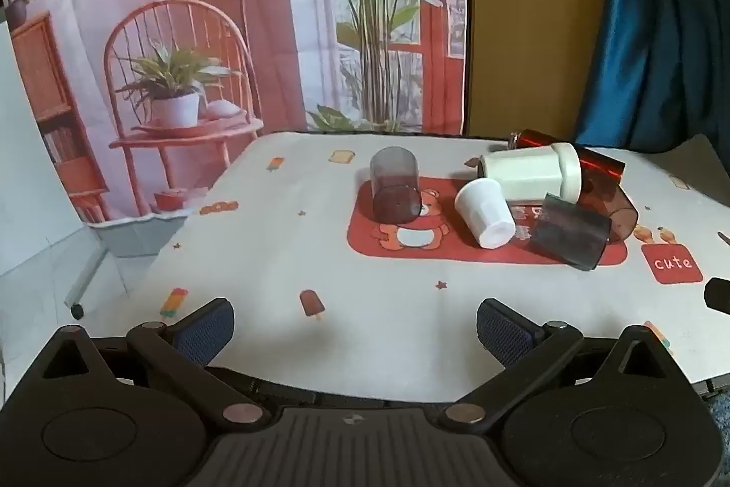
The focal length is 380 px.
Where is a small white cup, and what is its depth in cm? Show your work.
Location: (481, 203)
Edge pixels: (468, 183), (508, 241)
Span in pixels = sqrt((508 - 468)**2 + (241 - 183)**2) = 70 px
Physical span ~ 8.1 cm
Distance = focal length * physical span / span in pixels = 380 * 8.1 / 70 = 44.0 cm
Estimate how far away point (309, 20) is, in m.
0.638
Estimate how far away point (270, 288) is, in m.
0.390
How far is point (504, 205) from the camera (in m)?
0.402
